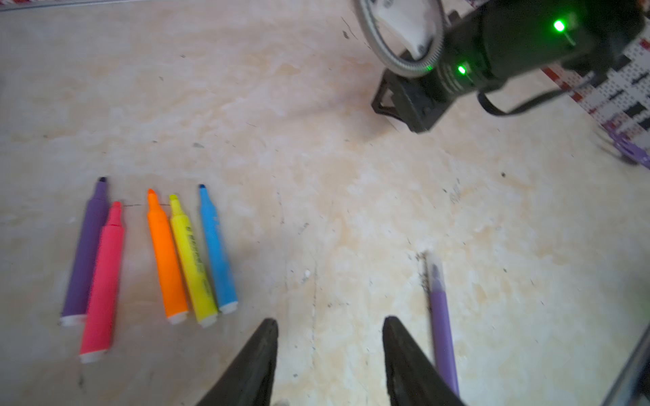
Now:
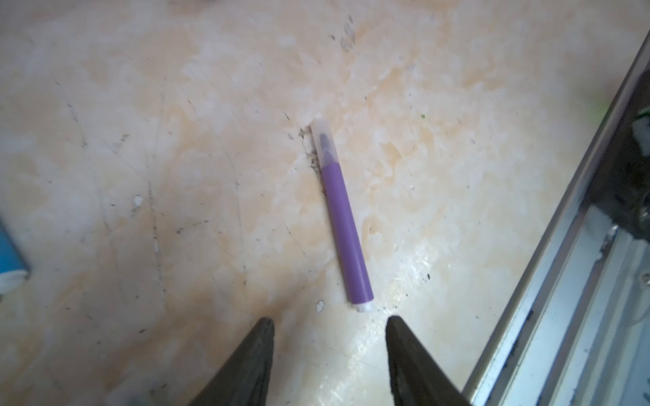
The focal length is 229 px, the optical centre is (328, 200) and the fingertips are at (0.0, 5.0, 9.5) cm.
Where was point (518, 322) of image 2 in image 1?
out of view
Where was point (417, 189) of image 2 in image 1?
[496, 330]
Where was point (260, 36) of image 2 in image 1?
[397, 177]
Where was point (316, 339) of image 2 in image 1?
out of view
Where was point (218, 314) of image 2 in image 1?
[346, 382]
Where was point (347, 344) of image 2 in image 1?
out of view
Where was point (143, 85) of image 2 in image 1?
[322, 191]
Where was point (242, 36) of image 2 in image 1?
[386, 174]
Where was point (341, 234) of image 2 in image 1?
[442, 350]
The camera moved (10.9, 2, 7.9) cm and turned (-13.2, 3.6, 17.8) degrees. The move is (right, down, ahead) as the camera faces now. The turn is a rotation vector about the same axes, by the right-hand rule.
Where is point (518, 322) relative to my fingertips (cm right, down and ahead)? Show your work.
Match in image 1: out of view, so can't triangulate
Estimated depth ≈ 16.9 cm
Right of the camera ≈ 14.1 cm
Down from the camera ≈ 8.5 cm
Offset = (right, down, depth) - fingertips = (14.1, 8.5, 16.9) - (0.0, 5.0, 9.5) = (14.1, 3.5, 7.4) cm
Is that point where the fingertips would close? no
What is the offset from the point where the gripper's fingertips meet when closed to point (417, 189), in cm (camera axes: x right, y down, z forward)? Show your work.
Match in image 1: (496, 330)
Lens distortion: small
Corrected for the turn = (496, 330) rotated by (13.2, -3.6, -17.8) degrees = (485, 217)
Parallax in x = 485 - 417 = 68 px
Pixels from centre = 485 - 328 = 157 px
Depth = (focal length × move right - pixels from centre × move ahead) / parallax = (229 × 10.9 - 157 × 7.9) / 68 = (2496.1 - 1240.3) / 68 = 1255.8 / 68 = 18.5 cm
Right of the camera = (x - centre x) × depth / focal length = (417 - 328) × 18.5 / 229 = 7.2 cm
Down from the camera = (y - centre y) × depth / focal length = (189 - 200) × 18.5 / 229 = -0.9 cm
Offset = (right, down, depth) - fingertips = (7.2, -0.9, 18.5) - (0.0, 5.0, 9.5) = (7.2, -5.9, 9.0) cm
Is that point where the fingertips would close? no
